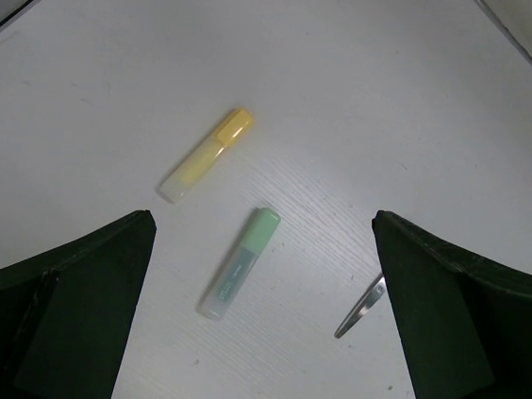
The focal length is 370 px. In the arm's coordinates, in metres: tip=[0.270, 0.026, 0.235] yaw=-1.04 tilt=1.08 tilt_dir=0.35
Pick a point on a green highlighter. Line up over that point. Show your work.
Green highlighter: pixel (241, 262)
Going straight down, the gripper lands at: (198, 229)
Gap right in the picture ≈ 0.040 m
Gap up in the picture ≈ -0.032 m
Picture right, in the arm's axes = (cos(yaw), sin(yaw)) = (cos(-1.04), sin(-1.04)) = (0.506, -0.862)
Picture up, in the arm's axes = (-sin(yaw), cos(yaw)) = (0.862, 0.506)
Move = gap right × picture right + gap up × picture up = 0.040 × (0.506, -0.862) + (-0.032) × (0.862, 0.506) = (-0.007, -0.051) m
Goal = tip + move = (0.270, 0.026) + (-0.007, -0.051) = (0.263, -0.025) m
Length of the move = √((-0.007)² + (-0.051)²) = 0.051 m
Lined up before the move (within 0.02 m)? 0.051 ≥ 0.02, so no
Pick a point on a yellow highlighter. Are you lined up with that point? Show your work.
Yellow highlighter: pixel (207, 156)
Going straight down, the gripper lands at: (198, 229)
Gap right in the picture ≈ 0.006 m
Gap up in the picture ≈ 0.071 m
Picture right, in the arm's axes = (cos(yaw), sin(yaw)) = (cos(-1.04), sin(-1.04)) = (0.506, -0.862)
Picture up, in the arm's axes = (-sin(yaw), cos(yaw)) = (0.862, 0.506)
Move = gap right × picture right + gap up × picture up = 0.006 × (0.506, -0.862) + 0.071 × (0.862, 0.506) = (0.064, 0.031) m
Goal = tip + move = (0.270, 0.026) + (0.064, 0.031) = (0.334, 0.057) m
Length of the move = √(0.064² + 0.031²) = 0.071 m
Lined up (within 0.02 m)? 0.071 ≥ 0.02, so no
